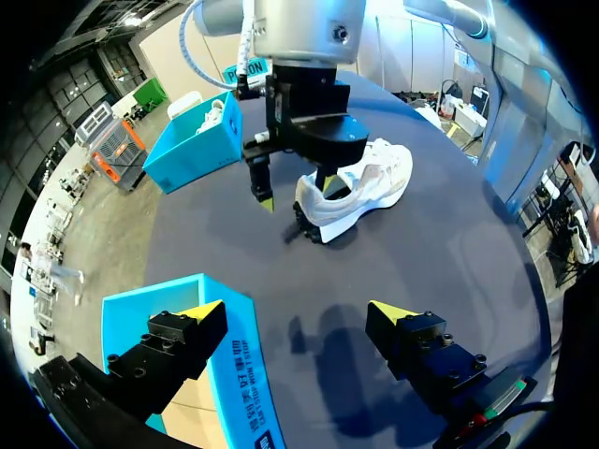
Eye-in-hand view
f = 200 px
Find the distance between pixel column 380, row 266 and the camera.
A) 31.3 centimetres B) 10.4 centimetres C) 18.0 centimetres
A
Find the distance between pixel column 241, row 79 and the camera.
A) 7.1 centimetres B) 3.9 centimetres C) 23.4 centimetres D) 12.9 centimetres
D
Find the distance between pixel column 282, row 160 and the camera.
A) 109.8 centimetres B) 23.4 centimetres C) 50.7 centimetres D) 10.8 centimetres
C
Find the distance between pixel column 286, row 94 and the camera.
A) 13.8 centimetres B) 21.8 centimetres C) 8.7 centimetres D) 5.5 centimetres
A
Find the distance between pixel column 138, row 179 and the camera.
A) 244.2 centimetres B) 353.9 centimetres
A
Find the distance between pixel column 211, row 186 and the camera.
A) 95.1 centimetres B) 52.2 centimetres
B
